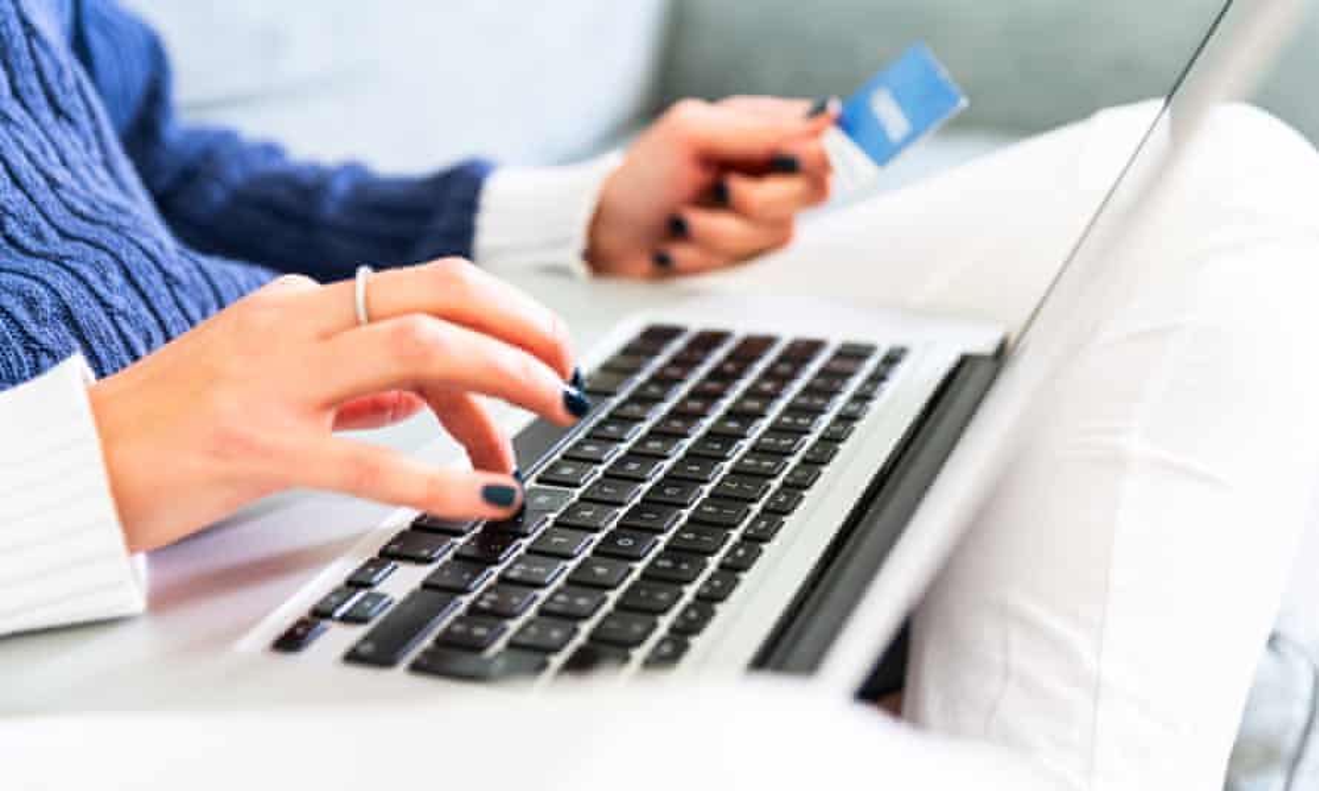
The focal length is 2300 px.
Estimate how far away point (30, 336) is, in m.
0.825
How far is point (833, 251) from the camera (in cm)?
111.1
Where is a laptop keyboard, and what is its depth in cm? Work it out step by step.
Pixel: (621, 513)
Edges: (283, 651), (901, 348)
Size in pixels = sqrt((901 - 283)^2 + (651 - 348)^2) = 688 px
Physical size: about 22.9 cm
Distance = focal length * physical size / size in pixels = 2300 * 22.9 / 688 = 76.6 cm
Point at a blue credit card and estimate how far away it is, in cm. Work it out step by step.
Pixel: (901, 105)
Edges: (852, 141), (947, 70)
Size in pixels = sqrt((947 - 852)^2 + (141 - 70)^2) = 119 px
Physical size: about 5.4 cm
Distance = focal length * physical size / size in pixels = 2300 * 5.4 / 119 = 104.4 cm
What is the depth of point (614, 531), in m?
0.761
